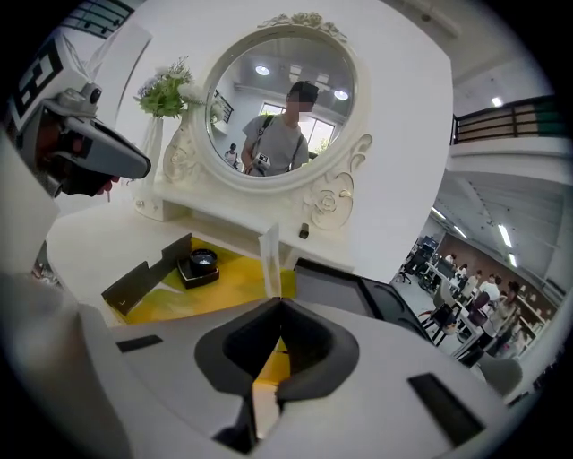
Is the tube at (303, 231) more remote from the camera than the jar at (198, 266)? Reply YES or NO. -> YES
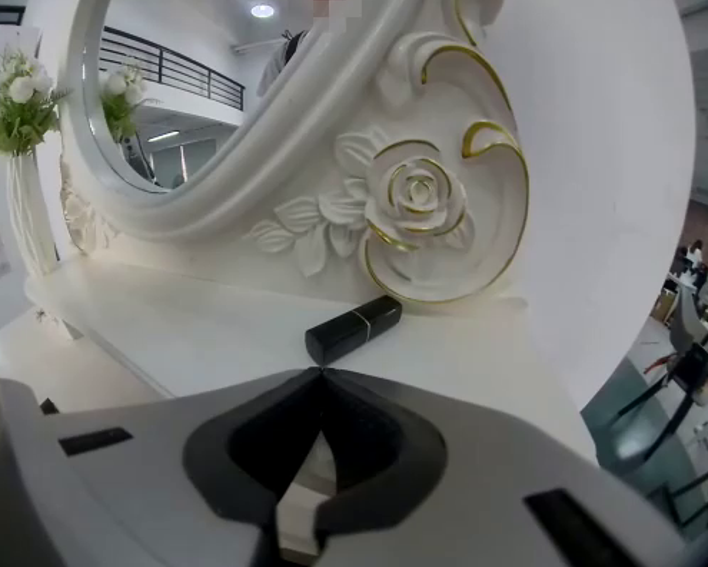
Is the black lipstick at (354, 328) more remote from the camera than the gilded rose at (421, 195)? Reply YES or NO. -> YES
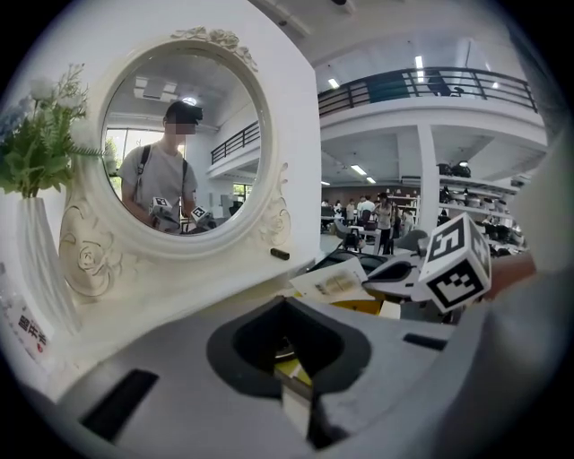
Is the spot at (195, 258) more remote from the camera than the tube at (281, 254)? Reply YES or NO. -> NO
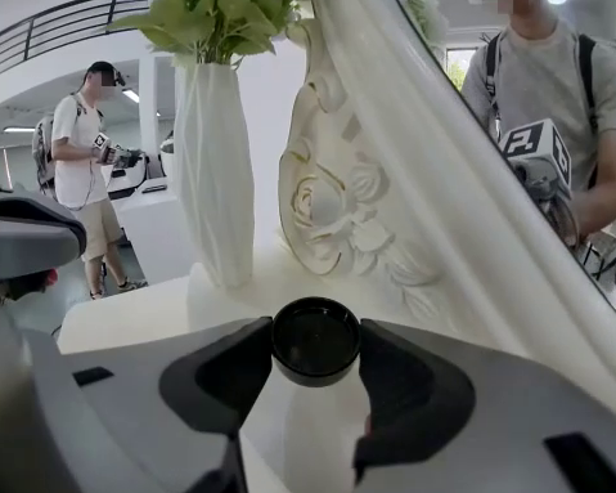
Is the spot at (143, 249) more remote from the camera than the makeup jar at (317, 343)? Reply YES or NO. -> YES
